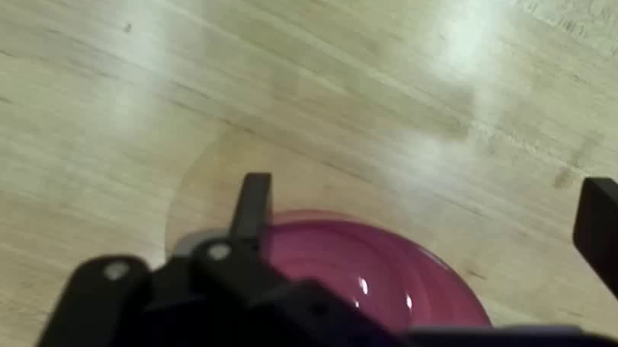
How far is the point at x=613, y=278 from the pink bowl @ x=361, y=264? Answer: ~3.6 inches
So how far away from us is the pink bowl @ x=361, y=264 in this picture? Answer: ~8.4 inches
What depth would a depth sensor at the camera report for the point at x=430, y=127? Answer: ~8.1 inches
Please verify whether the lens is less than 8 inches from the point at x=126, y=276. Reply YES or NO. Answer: YES
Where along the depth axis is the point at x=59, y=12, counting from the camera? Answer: ~7.2 inches
